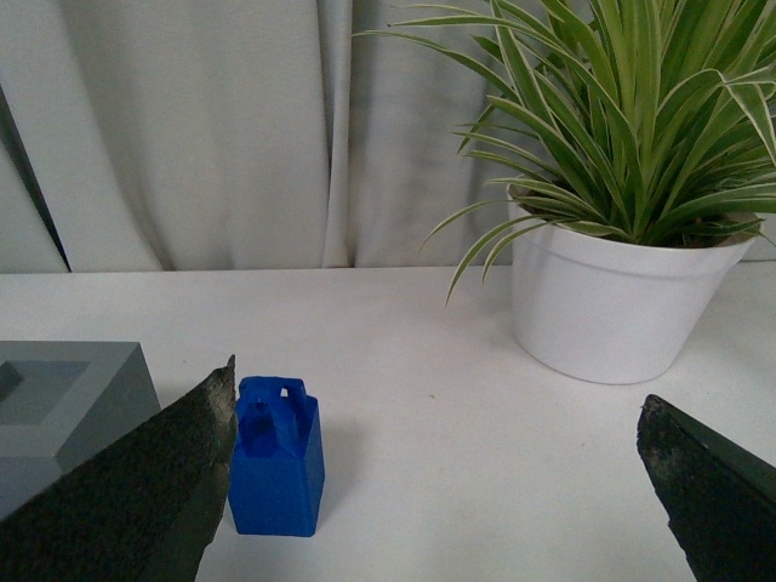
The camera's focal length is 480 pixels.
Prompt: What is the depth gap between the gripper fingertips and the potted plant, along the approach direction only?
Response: The potted plant: 8.8 inches.

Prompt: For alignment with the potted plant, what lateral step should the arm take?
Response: 5.8 inches right or so.

